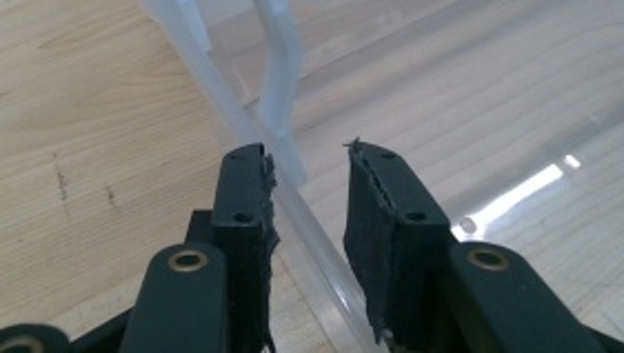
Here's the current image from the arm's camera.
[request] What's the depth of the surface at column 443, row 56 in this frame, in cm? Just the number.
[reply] 25.8
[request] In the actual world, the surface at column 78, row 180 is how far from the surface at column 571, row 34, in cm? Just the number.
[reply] 26.2
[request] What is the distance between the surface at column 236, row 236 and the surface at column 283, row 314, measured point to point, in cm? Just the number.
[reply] 12.3
